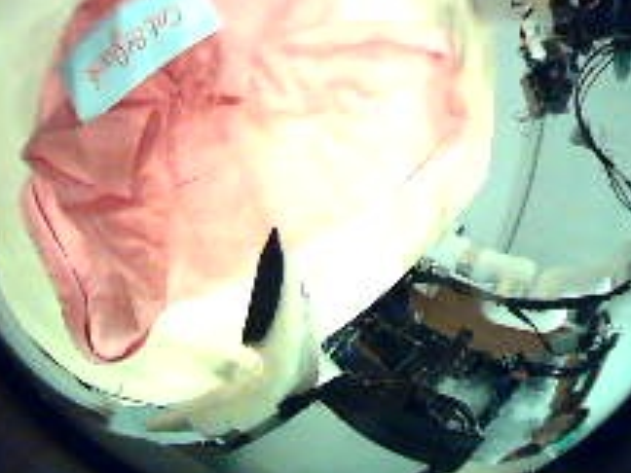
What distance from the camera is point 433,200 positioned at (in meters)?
0.441

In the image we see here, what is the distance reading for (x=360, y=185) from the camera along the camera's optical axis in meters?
0.245

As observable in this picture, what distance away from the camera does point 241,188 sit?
6.48 inches

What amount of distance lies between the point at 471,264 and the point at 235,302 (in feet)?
1.744

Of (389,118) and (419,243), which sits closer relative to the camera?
(389,118)

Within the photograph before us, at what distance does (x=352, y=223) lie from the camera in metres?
0.313

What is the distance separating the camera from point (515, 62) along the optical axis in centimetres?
53.3

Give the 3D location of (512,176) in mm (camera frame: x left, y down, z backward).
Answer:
(-1083, -193, -949)

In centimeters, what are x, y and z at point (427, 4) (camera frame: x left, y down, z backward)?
(-17.4, -31.9, -17.1)

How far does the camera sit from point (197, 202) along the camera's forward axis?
0.498 ft

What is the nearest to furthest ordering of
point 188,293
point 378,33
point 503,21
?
point 378,33
point 188,293
point 503,21

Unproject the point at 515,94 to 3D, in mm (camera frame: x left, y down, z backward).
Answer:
(-963, -528, -644)

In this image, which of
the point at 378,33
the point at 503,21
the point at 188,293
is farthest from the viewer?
the point at 503,21

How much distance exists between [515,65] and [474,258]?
2.975 ft

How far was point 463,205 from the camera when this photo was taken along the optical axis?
23.37 inches

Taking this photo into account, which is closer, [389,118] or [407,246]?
[389,118]

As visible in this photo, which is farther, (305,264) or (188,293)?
(305,264)

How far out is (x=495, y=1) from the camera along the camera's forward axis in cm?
18.4

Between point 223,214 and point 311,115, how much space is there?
10.9cm

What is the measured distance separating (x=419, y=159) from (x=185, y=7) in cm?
32.8

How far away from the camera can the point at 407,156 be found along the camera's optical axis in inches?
10.91

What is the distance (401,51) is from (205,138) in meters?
0.211

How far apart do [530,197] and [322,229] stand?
4.515 ft
